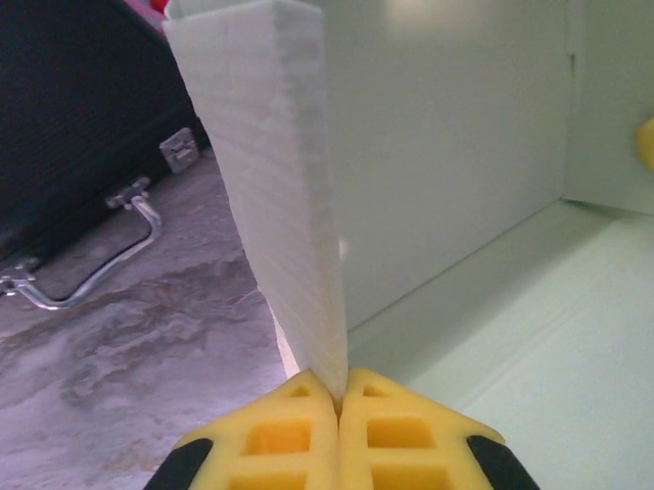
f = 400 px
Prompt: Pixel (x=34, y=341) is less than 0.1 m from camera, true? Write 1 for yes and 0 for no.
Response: 0

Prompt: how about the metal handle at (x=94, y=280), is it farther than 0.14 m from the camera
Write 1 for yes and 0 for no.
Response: 1

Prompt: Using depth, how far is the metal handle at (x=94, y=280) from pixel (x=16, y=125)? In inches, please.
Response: The metal handle at (x=94, y=280) and pixel (x=16, y=125) sit about 4.7 in from each other.

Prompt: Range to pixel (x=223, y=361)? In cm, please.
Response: In camera coordinates, pixel (x=223, y=361) has a depth of 29.5 cm.

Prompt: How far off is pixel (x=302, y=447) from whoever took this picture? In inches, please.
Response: The camera is separated from pixel (x=302, y=447) by 2.8 in.

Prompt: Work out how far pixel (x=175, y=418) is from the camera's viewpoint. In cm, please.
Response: Measured from the camera, pixel (x=175, y=418) is 27.9 cm away.

